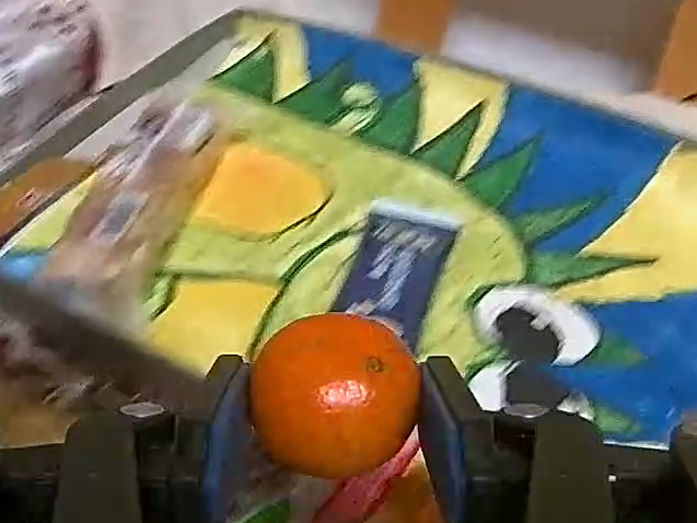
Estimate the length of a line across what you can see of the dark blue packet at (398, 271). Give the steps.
Physical size ≈ 3.8 cm
Edge pixels: (354, 254), (435, 286)
Apparent size = √((435 − 354)² + (286 − 254)²) = 87 px
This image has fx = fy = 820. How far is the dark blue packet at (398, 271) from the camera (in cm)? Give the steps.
Distance = focal length × physical size ÷ apparent size = 820 × 3.8 ÷ 87 = 35.8 cm
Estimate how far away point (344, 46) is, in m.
0.486
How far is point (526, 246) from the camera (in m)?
0.389
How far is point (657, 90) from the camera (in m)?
0.510
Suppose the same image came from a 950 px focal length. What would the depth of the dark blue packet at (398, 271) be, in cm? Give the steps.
Distance = focal length × physical size ÷ apparent size = 950 × 3.8 ÷ 87 = 41.5 cm
